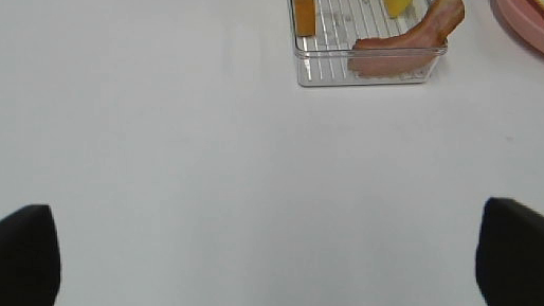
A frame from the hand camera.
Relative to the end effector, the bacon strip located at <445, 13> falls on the right.
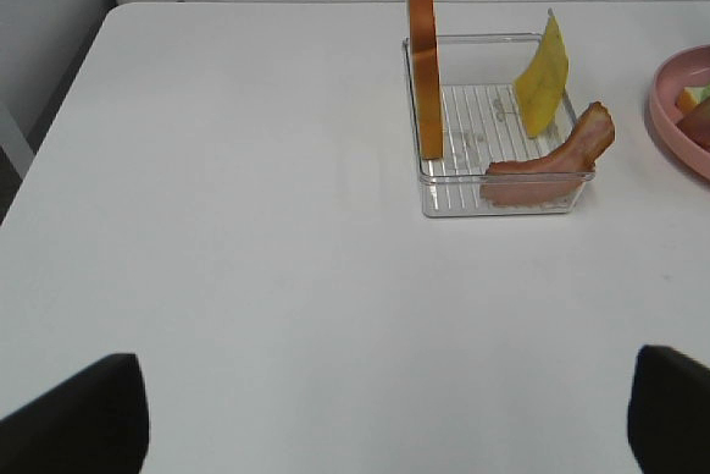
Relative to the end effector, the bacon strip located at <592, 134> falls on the right.
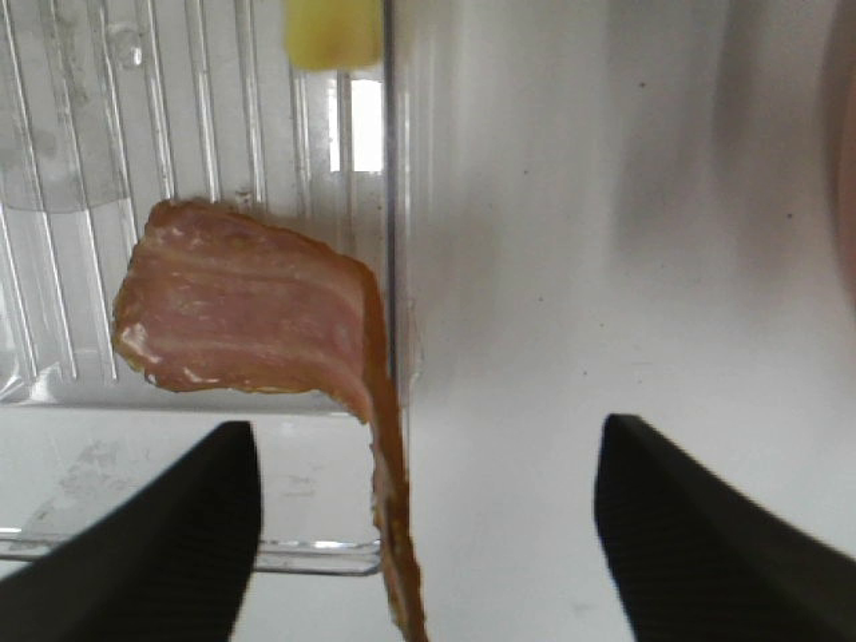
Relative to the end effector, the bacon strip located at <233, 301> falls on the left.
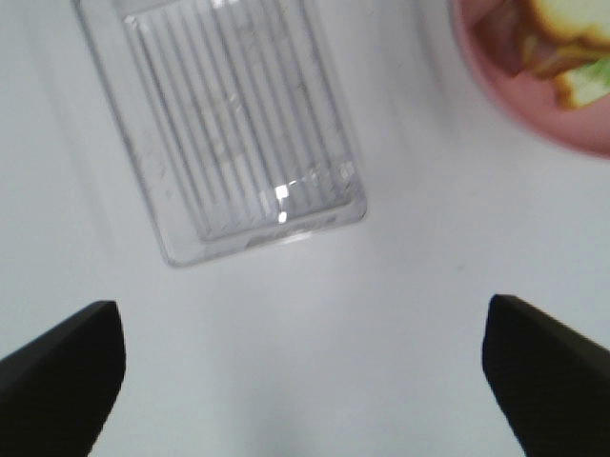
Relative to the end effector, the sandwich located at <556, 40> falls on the right.
